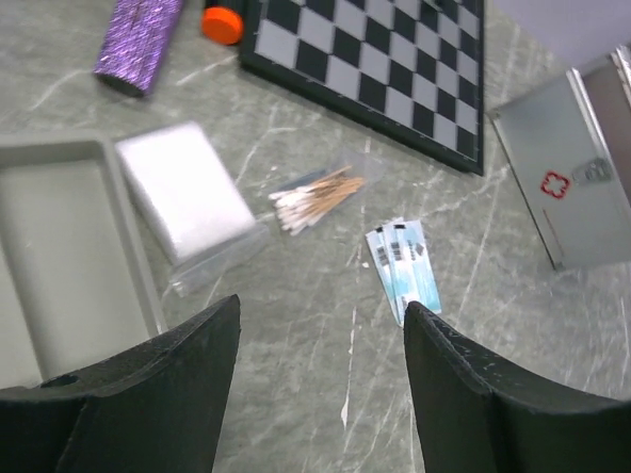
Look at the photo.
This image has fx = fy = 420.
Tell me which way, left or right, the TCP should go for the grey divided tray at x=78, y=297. That's left.
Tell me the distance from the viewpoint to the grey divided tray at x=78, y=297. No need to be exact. I'd estimate 0.28 m.
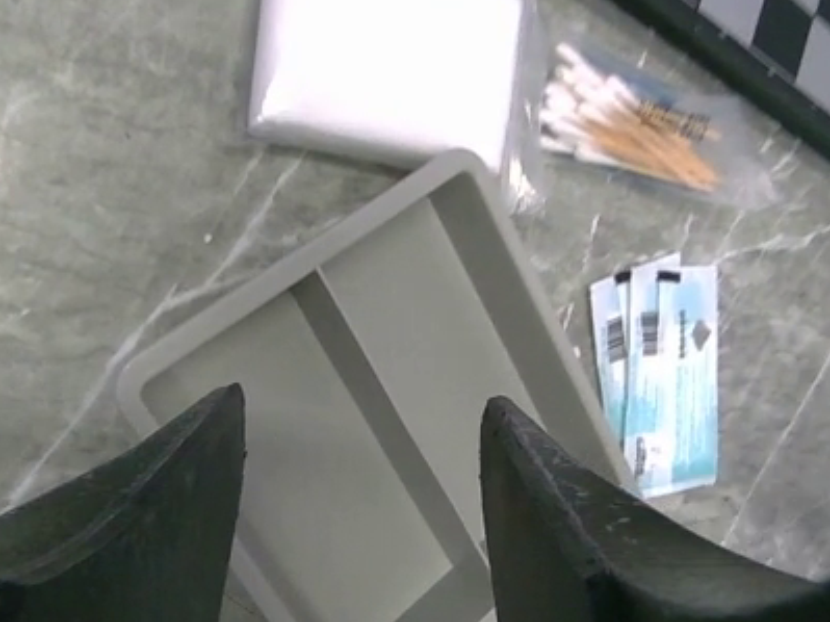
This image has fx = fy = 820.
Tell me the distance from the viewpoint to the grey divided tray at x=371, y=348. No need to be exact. I'd estimate 0.30 m.
